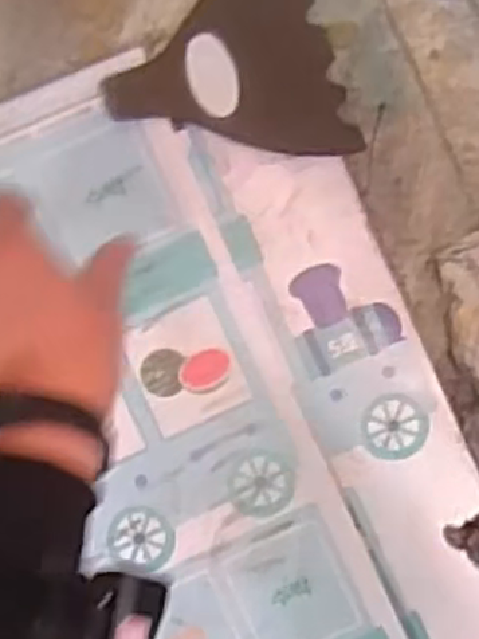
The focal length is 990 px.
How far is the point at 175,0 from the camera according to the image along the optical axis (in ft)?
1.993

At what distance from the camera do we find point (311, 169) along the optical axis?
1.969 ft

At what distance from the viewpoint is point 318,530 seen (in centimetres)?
57.1

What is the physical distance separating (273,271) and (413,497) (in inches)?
6.11

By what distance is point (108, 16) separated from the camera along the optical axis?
1.982ft

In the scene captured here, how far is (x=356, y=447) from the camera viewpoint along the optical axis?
58.0 centimetres

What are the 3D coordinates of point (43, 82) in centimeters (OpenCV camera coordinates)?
(-11.3, -13.3, 59.7)

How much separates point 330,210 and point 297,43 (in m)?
0.096

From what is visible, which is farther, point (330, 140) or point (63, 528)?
point (330, 140)

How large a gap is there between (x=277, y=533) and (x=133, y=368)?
0.417 feet

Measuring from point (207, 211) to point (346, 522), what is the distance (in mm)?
198

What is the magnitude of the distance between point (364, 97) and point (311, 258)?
0.324ft

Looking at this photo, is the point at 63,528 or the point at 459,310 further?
the point at 459,310

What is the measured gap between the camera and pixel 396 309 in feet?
1.948

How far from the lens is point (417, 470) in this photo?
58.0cm

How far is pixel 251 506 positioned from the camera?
57.0cm

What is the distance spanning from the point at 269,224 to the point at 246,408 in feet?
0.351

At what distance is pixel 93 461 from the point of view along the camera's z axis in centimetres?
42.1

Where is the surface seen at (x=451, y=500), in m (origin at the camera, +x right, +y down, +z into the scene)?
(0.124, 0.106, 0.577)

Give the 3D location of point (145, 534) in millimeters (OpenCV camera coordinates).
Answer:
(-55, 125, 566)
